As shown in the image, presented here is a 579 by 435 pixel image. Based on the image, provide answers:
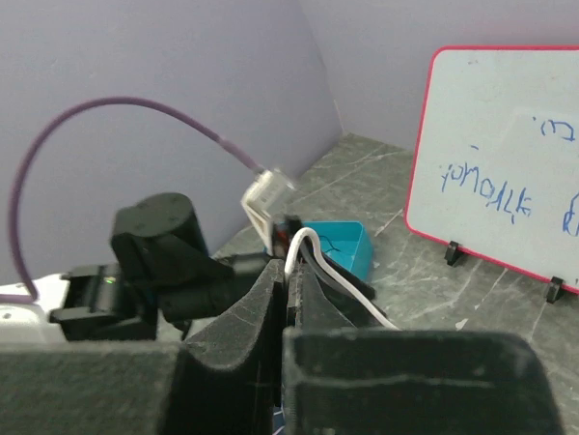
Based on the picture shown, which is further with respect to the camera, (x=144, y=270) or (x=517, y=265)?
(x=517, y=265)

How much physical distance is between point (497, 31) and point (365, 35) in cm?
26.7

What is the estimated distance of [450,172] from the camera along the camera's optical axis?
64.0cm

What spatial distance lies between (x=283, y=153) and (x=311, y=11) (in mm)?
300

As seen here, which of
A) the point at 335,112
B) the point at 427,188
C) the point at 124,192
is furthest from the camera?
the point at 335,112

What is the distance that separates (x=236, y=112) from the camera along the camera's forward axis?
2.796 feet

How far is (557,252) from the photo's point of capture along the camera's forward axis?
0.533 m

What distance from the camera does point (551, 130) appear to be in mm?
523

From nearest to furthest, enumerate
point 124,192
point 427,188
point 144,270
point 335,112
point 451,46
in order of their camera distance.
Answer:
point 144,270 → point 451,46 → point 427,188 → point 124,192 → point 335,112

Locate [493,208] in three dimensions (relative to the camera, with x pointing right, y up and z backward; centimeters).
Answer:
(29.7, 1.3, -59.3)

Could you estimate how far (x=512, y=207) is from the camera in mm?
572

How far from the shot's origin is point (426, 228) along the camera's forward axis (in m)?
0.685

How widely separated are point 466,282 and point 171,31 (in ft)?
2.093

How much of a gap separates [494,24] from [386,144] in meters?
0.383

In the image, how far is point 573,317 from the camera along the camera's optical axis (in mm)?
531

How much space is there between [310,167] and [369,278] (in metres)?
0.386

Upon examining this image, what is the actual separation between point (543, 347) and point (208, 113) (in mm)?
674

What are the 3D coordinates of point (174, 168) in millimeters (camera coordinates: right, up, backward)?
(-219, 93, -811)

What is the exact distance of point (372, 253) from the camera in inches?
28.88

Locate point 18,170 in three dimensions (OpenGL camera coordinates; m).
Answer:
(-0.384, 0.066, -0.609)

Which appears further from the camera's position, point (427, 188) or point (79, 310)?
point (427, 188)

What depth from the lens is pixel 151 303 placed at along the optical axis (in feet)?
1.247
